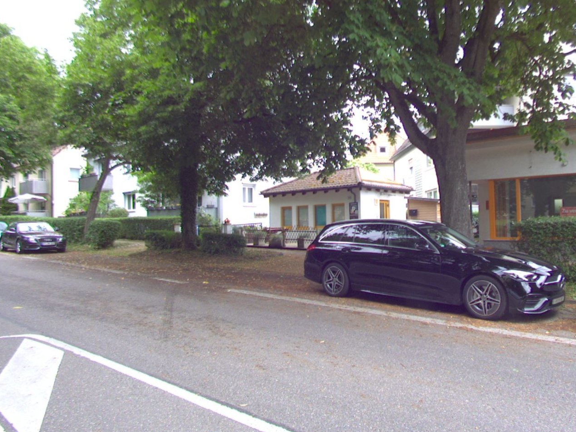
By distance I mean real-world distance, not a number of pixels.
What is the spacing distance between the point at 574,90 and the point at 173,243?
14590 mm

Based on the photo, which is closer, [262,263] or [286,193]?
[262,263]

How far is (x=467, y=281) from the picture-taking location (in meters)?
6.58

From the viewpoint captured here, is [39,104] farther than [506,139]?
Yes

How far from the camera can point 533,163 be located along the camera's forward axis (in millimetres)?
13289

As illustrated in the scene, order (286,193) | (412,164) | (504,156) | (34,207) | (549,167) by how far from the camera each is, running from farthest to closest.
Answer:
(34,207)
(412,164)
(286,193)
(504,156)
(549,167)

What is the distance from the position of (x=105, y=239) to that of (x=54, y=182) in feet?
88.2

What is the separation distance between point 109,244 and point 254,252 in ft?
29.3

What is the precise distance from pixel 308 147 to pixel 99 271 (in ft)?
25.8

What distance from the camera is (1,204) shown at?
167 ft

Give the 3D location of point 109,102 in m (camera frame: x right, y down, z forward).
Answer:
(-5.54, -3.46, 14.82)

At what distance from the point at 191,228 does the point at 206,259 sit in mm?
2023

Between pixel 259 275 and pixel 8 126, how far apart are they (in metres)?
27.9

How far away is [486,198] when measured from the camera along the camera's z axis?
15.9m

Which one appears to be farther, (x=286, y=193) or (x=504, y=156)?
(x=286, y=193)

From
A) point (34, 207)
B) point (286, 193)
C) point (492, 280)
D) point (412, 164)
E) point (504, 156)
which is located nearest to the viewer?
point (492, 280)

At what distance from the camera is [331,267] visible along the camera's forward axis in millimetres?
8378

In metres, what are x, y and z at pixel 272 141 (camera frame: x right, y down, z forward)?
(-0.53, -2.55, 16.19)

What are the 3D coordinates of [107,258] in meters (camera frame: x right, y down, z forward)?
(-7.19, 1.63, 19.17)

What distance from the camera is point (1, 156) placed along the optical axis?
3673cm

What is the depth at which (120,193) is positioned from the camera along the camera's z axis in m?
36.3

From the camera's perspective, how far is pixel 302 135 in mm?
14453

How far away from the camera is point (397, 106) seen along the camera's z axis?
35.0 ft
